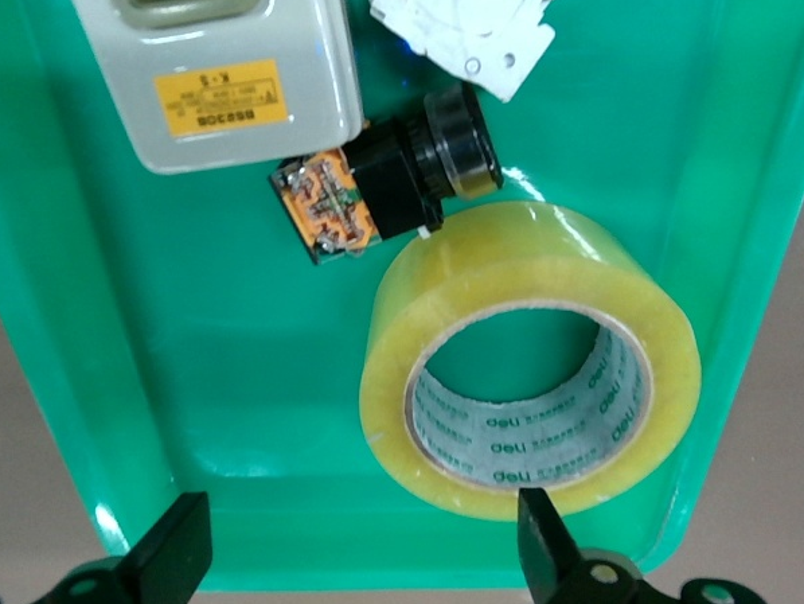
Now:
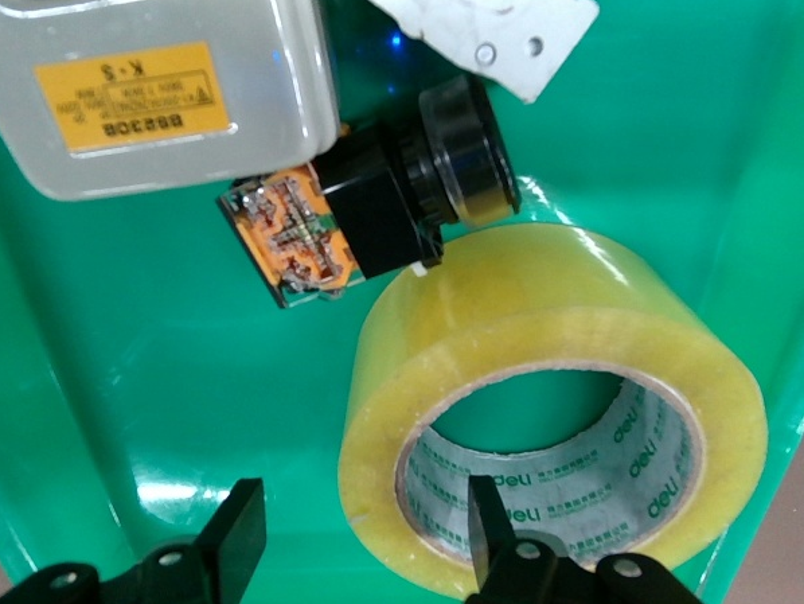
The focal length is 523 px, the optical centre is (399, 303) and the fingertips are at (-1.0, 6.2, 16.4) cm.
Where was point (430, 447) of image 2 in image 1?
[434, 393]
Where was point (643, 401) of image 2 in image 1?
[611, 351]
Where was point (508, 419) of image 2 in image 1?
[501, 370]
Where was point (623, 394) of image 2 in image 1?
[596, 348]
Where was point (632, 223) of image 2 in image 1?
[597, 202]
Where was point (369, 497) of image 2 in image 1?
[384, 418]
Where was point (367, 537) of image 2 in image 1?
[382, 454]
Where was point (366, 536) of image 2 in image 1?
[381, 453]
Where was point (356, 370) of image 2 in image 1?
[375, 320]
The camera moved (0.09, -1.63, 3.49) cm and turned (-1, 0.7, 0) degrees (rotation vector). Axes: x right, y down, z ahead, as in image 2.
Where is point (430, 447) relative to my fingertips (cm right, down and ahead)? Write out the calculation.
In image 1: (434, 393)
Lens distortion: small
With the camera's turn undone = (434, 393) rotated by (1, -0.7, 0) degrees = (427, 384)
Disparity in y = 384 − 447 = -63 px
Pixels from centre = 384 − 303 = 81 px
Depth = (focal length × move down − pixels from centre × move ahead) ÷ disparity = (523 × (-1.63) − 81 × 3.49) ÷ (-63) = (-852.49 − 282.69) ÷ (-63) = -1135.18 ÷ (-63) = 18.0 cm
Right of the camera = (x − centre x) × depth ÷ focal length = (430 − 399) × 18.0 ÷ 523 = 1.1 cm
Down from the camera = (y − centre y) × depth ÷ focal length = (447 − 303) × 18.0 ÷ 523 = 5.0 cm
From the fingertips = (right, down, depth) − fingertips = (1.1, 5.0, 18.0) − (-1.0, 6.2, 16.4) = (2.1, -1.2, 1.6) cm
Between the fingers? no
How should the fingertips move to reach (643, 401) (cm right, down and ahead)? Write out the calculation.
In image 1: (611, 351)
Lens distortion: small
With the camera's turn undone = (611, 351) rotated by (1, -0.7, 0) degrees = (603, 342)
Disparity in y = 342 − 401 = -59 px
Pixels from centre = 342 − 303 = 39 px
Depth = (focal length × move down − pixels from centre × move ahead) ÷ disparity = (523 × (-1.63) − 39 × 3.49) ÷ (-59) = (-852.49 − 136.11) ÷ (-59) = -988.6 ÷ (-59) = 16.8 cm
Right of the camera = (x − centre x) × depth ÷ focal length = (643 − 399) × 16.8 ÷ 523 = 7.8 cm
Down from the camera = (y − centre y) × depth ÷ focal length = (401 − 303) × 16.8 ÷ 523 = 3.1 cm
From the fingertips = (right, down, depth) − fingertips = (7.8, 3.1, 16.8) − (-1.0, 6.2, 16.4) = (8.8, -3.1, 0.4) cm
Between the fingers? no
